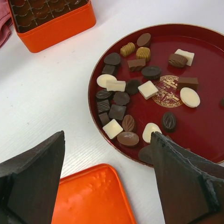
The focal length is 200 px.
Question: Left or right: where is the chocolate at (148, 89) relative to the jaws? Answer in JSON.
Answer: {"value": "right"}

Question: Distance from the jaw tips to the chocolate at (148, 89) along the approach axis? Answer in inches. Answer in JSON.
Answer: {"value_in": 7.1}

